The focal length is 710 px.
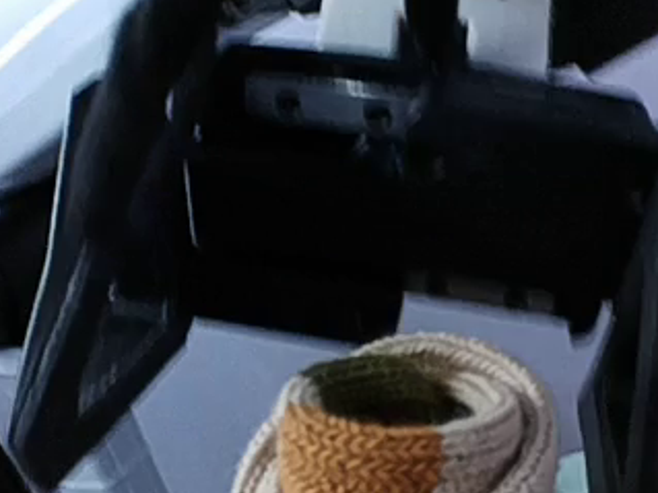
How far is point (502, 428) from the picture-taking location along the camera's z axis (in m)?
0.071

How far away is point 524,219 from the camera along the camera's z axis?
13.6cm

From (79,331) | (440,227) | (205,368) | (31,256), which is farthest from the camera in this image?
(205,368)

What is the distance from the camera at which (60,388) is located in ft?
0.384

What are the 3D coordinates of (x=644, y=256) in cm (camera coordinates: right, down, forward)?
(5.4, 0.1, 11.2)

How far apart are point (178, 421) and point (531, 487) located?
0.632m

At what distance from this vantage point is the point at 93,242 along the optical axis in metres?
0.121

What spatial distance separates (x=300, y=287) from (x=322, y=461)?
0.301 feet

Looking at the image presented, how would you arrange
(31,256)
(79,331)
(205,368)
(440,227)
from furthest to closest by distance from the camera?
(205,368) → (31,256) → (440,227) → (79,331)

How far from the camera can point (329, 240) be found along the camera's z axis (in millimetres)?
156

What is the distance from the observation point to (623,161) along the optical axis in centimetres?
12.2

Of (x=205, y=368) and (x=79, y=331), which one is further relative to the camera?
(x=205, y=368)

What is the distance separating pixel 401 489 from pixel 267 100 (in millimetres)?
97

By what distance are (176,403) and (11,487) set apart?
22.7cm

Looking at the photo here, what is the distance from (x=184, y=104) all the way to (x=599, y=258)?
92mm

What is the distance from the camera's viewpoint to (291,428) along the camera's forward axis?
74 millimetres

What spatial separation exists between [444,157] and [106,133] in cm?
6.3

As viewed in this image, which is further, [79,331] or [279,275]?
[279,275]

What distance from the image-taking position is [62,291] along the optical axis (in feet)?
0.382

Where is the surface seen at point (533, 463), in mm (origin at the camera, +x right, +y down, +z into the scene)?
(22, 24, 73)

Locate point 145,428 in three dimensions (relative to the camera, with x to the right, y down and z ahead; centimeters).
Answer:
(-18.4, 17.6, 66.8)

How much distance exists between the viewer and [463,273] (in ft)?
0.489
